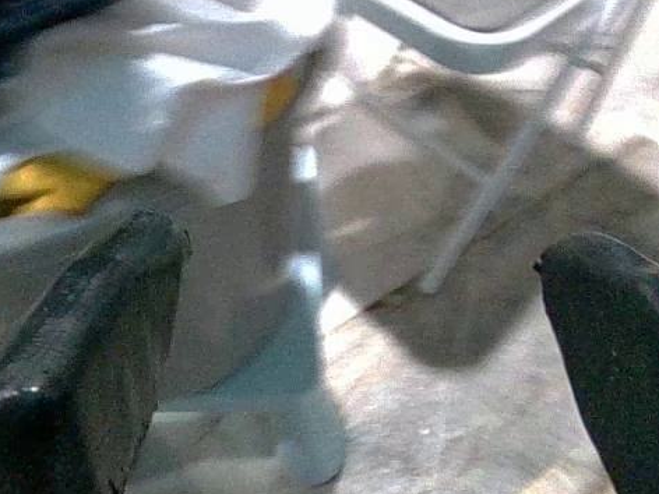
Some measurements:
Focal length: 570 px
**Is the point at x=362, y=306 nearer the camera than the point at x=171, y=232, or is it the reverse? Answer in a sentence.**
Looking at the point at x=362, y=306 and the point at x=171, y=232, the camera sits closer to the point at x=171, y=232.

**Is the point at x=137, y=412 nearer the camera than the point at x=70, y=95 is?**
Yes.

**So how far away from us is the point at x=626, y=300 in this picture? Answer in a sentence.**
The depth at the point at x=626, y=300 is 7.7 centimetres.

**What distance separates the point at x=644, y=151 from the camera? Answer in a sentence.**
The depth of the point at x=644, y=151 is 98.5 centimetres.

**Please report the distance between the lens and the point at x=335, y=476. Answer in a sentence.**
From the viewpoint of this photo, the point at x=335, y=476 is 70.9 centimetres away.

